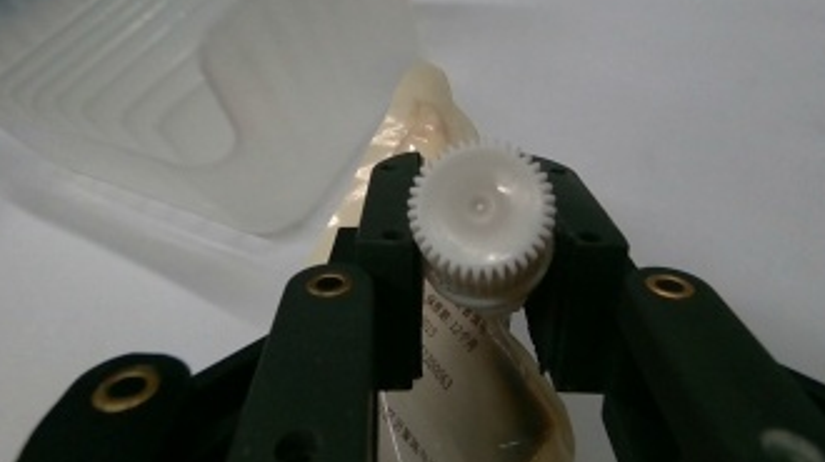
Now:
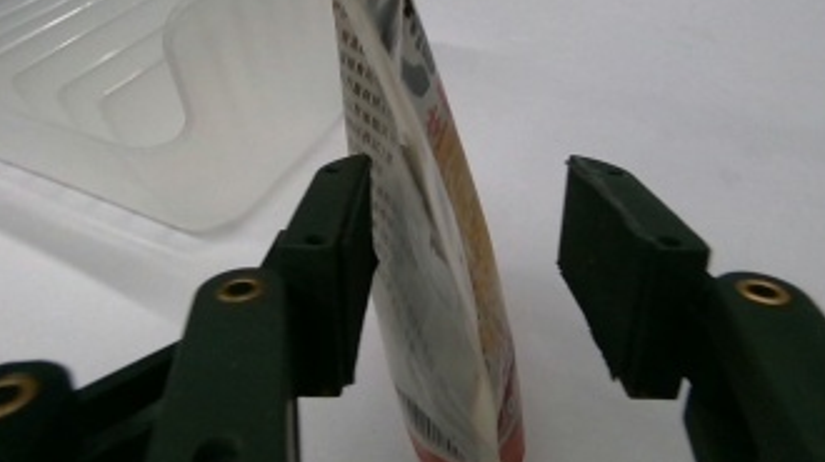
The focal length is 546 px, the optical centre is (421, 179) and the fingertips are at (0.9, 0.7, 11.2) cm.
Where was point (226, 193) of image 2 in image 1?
[286, 198]
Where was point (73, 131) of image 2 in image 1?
[141, 154]
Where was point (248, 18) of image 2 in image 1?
[283, 21]
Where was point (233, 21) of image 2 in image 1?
[269, 26]
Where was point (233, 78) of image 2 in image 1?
[277, 86]
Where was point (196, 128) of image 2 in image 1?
[247, 142]
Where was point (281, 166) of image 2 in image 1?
[336, 163]
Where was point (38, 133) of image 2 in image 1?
[113, 156]
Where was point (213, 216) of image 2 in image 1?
[278, 219]
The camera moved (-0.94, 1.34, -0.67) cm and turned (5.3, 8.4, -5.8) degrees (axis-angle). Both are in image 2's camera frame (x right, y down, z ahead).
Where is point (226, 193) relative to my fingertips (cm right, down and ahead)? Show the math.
In image 1: (286, 198)
Lens distortion: small
With the camera's turn undone = (286, 198) rotated by (-5.3, -8.4, 5.8) degrees = (192, 232)
Disparity in y = 232 - 193 = 39 px
Pixels from centre = 232 - 179 = 53 px
Depth = (focal length * move down - pixels from centre * move ahead) / disparity = (546 * 1.34 - 53 * (-0.67)) / 39 = (731.64 - (-35.51)) / 39 = 767.15 / 39 = 19.7 cm
Right of the camera = (x - centre x) * depth / focal length = (226 - 421) * 19.7 / 546 = -7.0 cm
Down from the camera = (y - centre y) * depth / focal length = (193 - 179) * 19.7 / 546 = 0.5 cm
Offset = (right, down, depth) - fingertips = (-7.0, 0.5, 19.7) - (0.9, 0.7, 11.2) = (-7.9, -0.2, 8.5) cm
Between the fingers? no
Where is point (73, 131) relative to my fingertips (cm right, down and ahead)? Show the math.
In image 1: (141, 154)
Lens distortion: small
With the camera's turn undone = (141, 154) rotated by (-5.3, -8.4, 5.8) degrees = (34, 170)
Disparity in x = 34 - 73 = -39 px
Pixels from centre = 34 - 421 = -387 px
Depth = (focal length * move right - pixels from centre * move ahead) / disparity = (546 * (-0.94) - (-387) * (-0.67)) / (-39) = (-513.24 - 259.29) / (-39) = -772.53 / (-39) = 19.8 cm
Right of the camera: about -12.8 cm
Down from the camera: about -1.8 cm
Offset = (right, down, depth) - fingertips = (-12.8, -1.8, 19.8) - (0.9, 0.7, 11.2) = (-13.7, -2.5, 8.6) cm
Between the fingers? no
